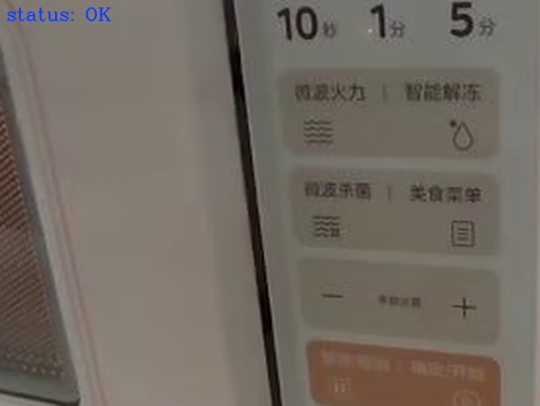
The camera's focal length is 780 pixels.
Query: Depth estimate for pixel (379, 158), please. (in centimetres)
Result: about 20.5 centimetres
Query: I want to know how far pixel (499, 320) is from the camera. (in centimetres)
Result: about 20.4 centimetres
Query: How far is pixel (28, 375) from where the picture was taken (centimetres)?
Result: about 29.5 centimetres
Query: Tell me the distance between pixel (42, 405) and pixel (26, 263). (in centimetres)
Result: about 5.1 centimetres
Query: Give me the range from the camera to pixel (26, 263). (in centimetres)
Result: about 28.1 centimetres
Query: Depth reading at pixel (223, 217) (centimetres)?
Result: about 23.0 centimetres
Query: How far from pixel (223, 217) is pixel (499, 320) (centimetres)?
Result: about 8.4 centimetres
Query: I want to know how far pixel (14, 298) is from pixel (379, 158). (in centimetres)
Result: about 15.2 centimetres
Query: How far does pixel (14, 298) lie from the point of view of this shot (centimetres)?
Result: about 28.9 centimetres
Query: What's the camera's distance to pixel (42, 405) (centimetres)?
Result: about 28.4 centimetres
